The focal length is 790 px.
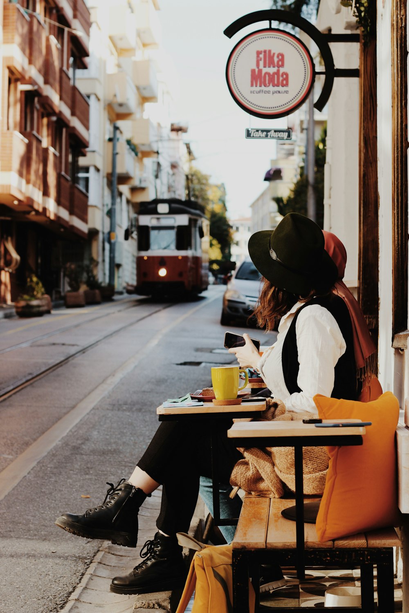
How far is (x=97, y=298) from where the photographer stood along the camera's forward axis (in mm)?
28000

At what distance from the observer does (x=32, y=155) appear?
76.0ft

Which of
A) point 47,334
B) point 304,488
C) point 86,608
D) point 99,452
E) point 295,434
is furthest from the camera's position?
point 47,334

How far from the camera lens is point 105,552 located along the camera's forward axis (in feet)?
14.1

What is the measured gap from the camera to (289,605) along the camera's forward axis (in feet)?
11.5

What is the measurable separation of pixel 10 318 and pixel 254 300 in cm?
716

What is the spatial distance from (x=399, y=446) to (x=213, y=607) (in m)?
0.83

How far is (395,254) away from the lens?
3.73 meters

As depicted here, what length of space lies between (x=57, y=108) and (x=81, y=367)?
60.2 ft

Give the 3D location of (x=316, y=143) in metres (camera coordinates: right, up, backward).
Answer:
(4.51, 6.54, -31.58)

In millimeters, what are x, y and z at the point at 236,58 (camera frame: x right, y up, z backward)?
(282, 2211, -7000)

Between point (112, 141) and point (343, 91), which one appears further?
point (112, 141)

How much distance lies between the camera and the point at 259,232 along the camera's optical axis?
3.69m

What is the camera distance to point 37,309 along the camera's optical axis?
827 inches

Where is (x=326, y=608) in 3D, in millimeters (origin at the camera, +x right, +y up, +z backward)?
(444, -1094, -2848)

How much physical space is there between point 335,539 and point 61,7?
2876cm

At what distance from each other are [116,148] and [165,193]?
1224 inches

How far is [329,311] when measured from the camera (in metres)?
3.21

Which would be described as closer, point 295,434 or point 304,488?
point 295,434

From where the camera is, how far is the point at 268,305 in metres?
3.49

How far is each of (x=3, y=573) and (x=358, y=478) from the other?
204 centimetres

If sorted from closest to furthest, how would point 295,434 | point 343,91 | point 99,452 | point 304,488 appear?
point 295,434, point 304,488, point 99,452, point 343,91

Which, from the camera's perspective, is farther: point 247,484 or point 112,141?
point 112,141
